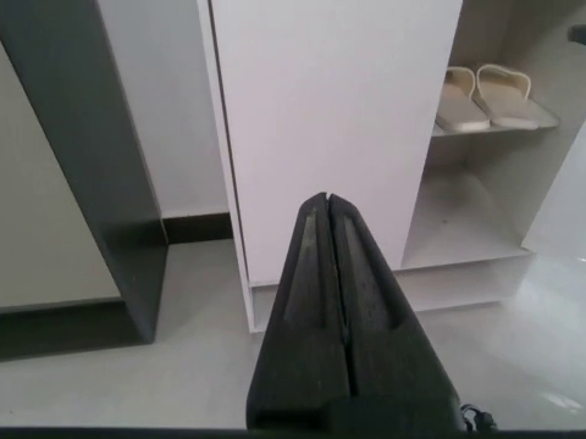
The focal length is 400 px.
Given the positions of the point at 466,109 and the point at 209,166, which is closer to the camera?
the point at 466,109

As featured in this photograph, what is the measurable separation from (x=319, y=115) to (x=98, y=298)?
0.378m

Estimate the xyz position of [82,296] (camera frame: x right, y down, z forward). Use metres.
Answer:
(-0.279, 0.103, 0.526)

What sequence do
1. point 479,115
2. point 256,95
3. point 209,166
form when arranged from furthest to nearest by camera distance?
point 209,166 > point 479,115 > point 256,95

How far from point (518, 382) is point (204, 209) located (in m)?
0.588

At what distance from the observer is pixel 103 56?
52.8 cm

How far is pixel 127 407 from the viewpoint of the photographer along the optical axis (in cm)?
54.5

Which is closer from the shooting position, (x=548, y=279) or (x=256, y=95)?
(x=256, y=95)

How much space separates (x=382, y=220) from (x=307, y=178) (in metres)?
0.123

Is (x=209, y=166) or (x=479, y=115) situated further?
(x=209, y=166)

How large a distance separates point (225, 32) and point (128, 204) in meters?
0.326

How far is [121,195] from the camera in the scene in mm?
553

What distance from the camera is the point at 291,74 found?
1.225 feet

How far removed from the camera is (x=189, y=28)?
556 mm

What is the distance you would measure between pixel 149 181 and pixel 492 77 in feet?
1.873

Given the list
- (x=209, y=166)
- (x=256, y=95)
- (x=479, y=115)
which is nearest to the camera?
(x=256, y=95)

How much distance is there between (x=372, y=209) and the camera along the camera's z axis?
1.617 ft

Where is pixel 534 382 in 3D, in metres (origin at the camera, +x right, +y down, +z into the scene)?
(0.353, 0.239, 0.574)

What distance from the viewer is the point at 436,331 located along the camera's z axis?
639 millimetres

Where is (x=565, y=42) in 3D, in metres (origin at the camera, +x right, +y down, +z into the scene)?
(0.342, -0.223, 0.496)

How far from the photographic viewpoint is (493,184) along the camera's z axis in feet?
2.199

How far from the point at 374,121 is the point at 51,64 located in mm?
323

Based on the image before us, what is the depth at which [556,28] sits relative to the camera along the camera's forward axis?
1.675 ft
